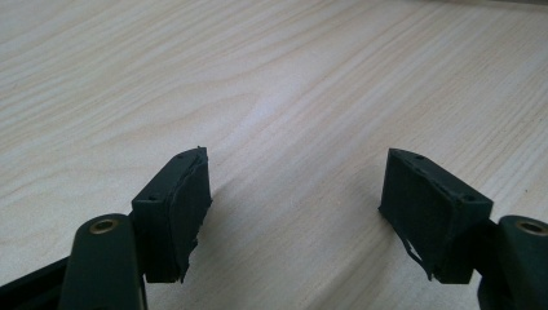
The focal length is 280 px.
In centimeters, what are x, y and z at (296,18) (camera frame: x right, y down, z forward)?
(1.3, -7.9, 16.2)

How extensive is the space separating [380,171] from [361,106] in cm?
3.3

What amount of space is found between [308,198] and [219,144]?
4.4 cm

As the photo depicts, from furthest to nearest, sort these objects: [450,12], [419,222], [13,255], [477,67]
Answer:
[450,12] → [477,67] → [13,255] → [419,222]

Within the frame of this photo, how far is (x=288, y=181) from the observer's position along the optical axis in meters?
0.112

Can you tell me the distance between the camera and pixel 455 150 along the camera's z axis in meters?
0.119

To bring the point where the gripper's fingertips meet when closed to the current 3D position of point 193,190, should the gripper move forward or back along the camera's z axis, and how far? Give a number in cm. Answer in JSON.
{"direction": "back", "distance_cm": 3.6}

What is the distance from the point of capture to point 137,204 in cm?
6.2

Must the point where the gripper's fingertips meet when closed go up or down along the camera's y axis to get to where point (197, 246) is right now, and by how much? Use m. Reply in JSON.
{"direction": "down", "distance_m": 0.025}

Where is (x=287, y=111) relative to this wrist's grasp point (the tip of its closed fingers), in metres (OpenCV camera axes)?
(-0.003, -0.027, 0.016)

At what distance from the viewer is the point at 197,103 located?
13.1cm

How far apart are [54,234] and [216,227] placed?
0.059 metres

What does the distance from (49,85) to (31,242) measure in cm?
7.8

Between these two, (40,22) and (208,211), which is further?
(40,22)

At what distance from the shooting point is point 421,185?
7.4cm

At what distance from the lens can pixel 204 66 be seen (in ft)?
0.469

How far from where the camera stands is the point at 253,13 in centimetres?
16.4

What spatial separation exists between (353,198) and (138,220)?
0.077 metres

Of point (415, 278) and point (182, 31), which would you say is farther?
point (182, 31)

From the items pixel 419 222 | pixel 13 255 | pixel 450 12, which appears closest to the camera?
pixel 419 222

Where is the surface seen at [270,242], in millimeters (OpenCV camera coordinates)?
(-1, 31, 101)

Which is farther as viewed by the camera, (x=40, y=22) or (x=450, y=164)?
(x=40, y=22)

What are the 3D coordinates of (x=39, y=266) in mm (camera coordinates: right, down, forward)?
(-81, 38, 96)

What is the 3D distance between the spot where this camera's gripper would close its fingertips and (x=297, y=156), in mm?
8

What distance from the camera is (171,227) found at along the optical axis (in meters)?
0.064

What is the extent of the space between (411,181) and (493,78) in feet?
0.344

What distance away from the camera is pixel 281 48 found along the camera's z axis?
0.490 ft
